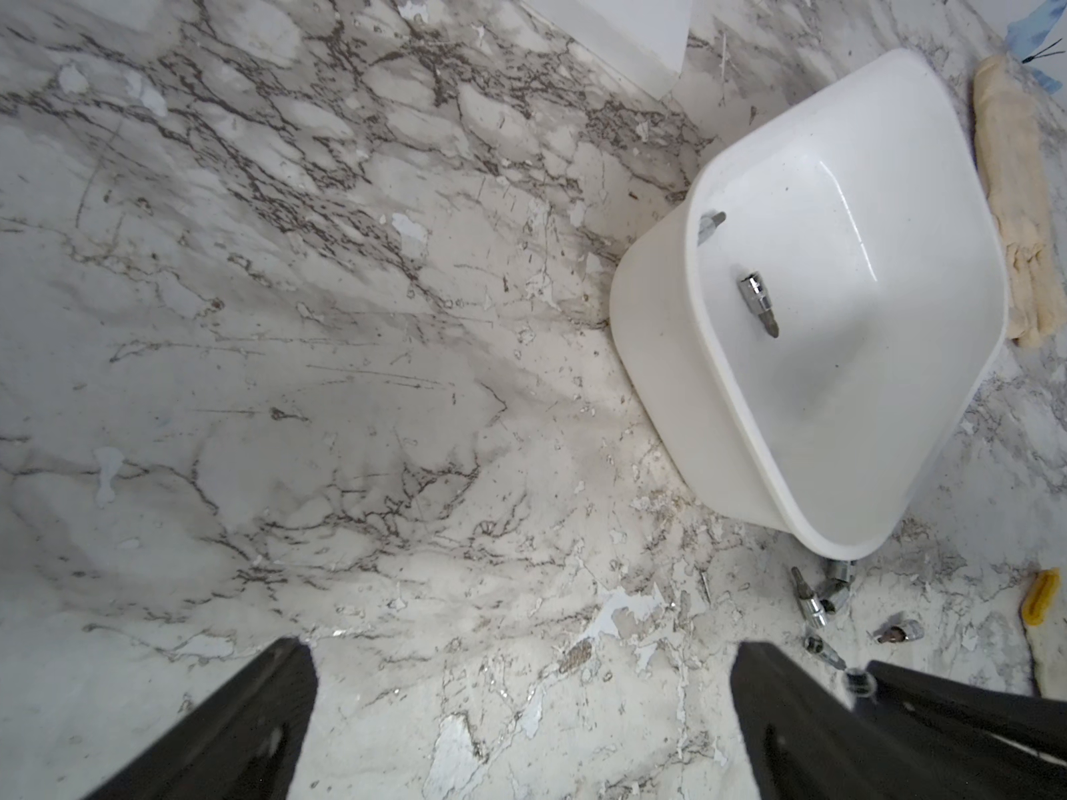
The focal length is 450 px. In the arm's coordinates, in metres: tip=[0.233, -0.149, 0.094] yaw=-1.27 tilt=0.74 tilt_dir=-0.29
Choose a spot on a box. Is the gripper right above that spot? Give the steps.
Box: pixel (844, 387)
Going straight down, the gripper lands at: (420, 578)
Gap right in the picture ≈ 0.266 m
Gap up in the picture ≈ 0.086 m
Picture right, in the arm's axes = (cos(yaw), sin(yaw)) = (cos(-1.27), sin(-1.27)) = (0.296, -0.955)
Picture up, in the arm's axes = (-sin(yaw), cos(yaw)) = (0.955, 0.296)
Move = gap right × picture right + gap up × picture up = 0.266 × (0.296, -0.955) + 0.086 × (0.955, 0.296) = (0.161, -0.229) m
New position = tip + move = (0.233, -0.149) + (0.161, -0.229) = (0.394, -0.378) m
Length of the move = √(0.161² + (-0.229)²) = 0.280 m
Lined up (within 0.02 m)? 0.280 ≥ 0.02, so no
